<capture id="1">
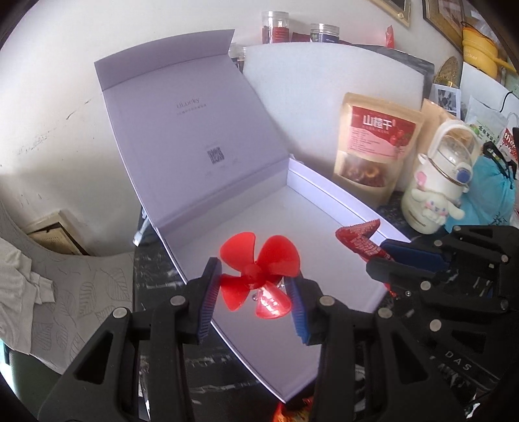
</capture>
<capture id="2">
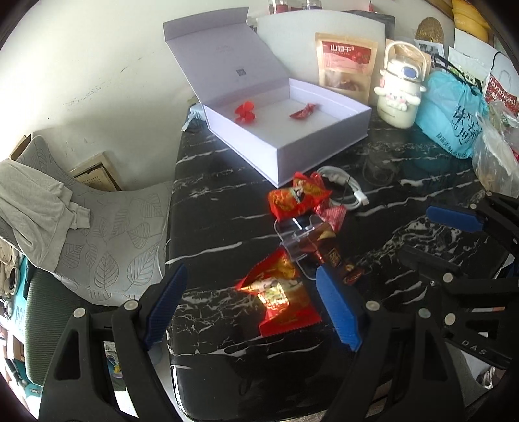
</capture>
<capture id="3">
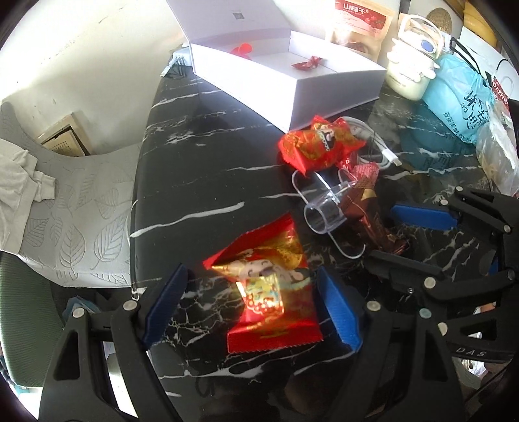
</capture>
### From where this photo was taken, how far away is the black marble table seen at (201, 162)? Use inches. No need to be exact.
7in.

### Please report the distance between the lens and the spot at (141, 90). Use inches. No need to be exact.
20in.

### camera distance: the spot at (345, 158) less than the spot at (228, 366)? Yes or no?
No.

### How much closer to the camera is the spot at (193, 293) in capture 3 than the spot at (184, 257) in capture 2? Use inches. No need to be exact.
4in.

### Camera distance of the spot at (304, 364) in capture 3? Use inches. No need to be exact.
4in.

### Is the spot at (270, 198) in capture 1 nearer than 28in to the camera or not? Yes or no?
Yes.

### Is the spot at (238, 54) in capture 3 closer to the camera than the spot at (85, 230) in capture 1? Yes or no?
Yes.

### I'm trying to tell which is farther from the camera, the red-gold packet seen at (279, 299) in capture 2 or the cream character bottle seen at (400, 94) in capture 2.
The cream character bottle.

